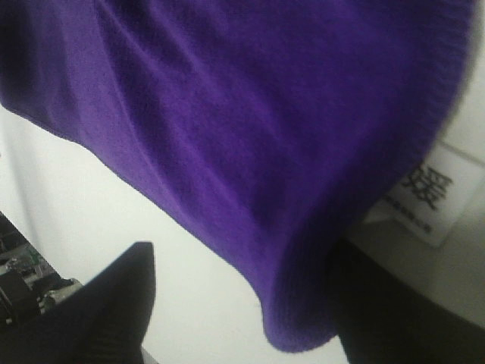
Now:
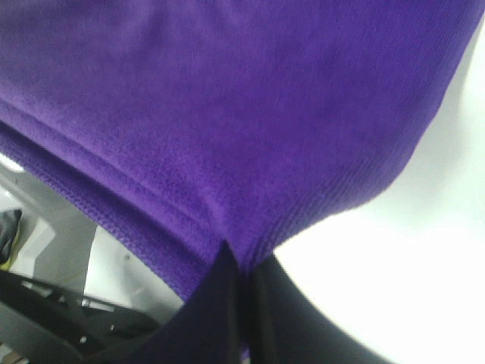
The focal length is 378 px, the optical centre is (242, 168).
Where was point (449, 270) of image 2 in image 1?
out of view
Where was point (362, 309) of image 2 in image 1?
out of view
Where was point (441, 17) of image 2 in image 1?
[360, 38]
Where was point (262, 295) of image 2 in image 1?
on the gripper
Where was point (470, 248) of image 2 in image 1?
out of view
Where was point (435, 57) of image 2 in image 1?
[366, 134]
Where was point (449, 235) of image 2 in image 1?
out of view
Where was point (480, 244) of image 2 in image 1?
out of view
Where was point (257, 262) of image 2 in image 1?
on the gripper
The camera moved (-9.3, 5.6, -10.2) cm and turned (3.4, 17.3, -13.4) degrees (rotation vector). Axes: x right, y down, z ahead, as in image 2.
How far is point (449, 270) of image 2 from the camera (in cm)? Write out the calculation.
Match in image 1: out of view, so can't triangulate
Depth ≈ 20.9 cm
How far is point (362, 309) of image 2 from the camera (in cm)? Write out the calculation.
Match in image 1: out of view, so can't triangulate
Depth ≈ 23.7 cm
